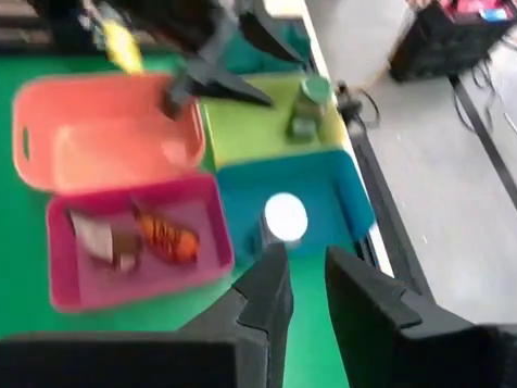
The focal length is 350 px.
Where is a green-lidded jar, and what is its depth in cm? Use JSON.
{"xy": [315, 92], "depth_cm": 45.8}
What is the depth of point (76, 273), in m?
0.405
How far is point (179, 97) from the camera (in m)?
0.309
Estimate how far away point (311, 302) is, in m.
0.453
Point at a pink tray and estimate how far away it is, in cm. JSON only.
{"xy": [86, 288], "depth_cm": 40.6}
